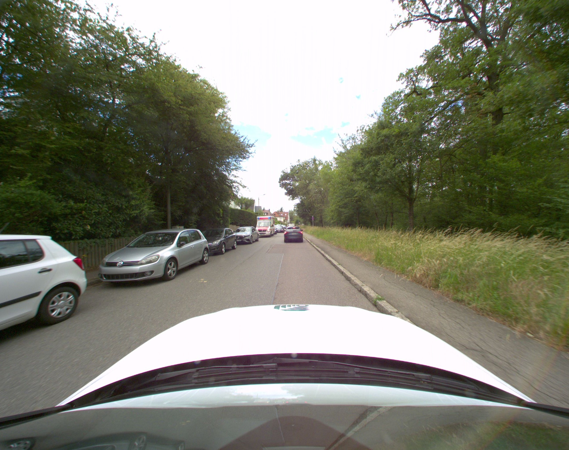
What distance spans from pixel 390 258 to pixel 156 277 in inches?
279

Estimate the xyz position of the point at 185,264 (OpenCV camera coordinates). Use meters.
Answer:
(-3.38, 1.33, 6.99)

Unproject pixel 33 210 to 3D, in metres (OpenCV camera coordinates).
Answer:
(-6.93, -0.36, 5.79)

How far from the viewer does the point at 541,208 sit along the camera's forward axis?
29.8 feet

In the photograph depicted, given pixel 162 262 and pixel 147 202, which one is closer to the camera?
pixel 162 262

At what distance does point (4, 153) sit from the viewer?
6.00 meters

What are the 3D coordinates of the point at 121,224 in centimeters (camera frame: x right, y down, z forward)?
(-682, 1, 869)

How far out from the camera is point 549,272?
3772 millimetres

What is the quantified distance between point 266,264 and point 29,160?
7869 millimetres

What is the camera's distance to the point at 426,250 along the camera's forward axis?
575cm

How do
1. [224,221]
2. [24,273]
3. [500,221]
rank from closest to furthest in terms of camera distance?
[24,273] < [500,221] < [224,221]

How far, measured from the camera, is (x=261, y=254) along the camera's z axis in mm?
11487

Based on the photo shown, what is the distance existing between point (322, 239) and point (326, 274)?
14040 mm

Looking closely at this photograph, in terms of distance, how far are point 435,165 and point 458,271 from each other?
11.9 metres

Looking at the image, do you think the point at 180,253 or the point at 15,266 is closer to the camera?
the point at 15,266

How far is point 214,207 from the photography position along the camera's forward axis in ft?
64.6

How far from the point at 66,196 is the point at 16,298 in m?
6.09

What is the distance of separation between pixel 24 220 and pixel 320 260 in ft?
30.8

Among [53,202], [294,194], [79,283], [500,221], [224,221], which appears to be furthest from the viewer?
[294,194]

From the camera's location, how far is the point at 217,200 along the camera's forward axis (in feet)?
57.1

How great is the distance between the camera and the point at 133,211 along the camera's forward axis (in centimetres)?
908

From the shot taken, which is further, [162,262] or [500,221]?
[500,221]

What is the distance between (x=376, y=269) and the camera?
22.0 ft
